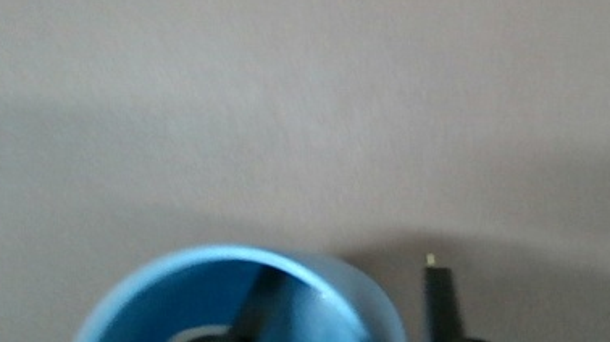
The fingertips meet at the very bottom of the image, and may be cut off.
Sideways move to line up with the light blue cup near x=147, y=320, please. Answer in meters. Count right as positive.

-0.061

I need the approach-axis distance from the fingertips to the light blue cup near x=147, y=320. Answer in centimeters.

1.6

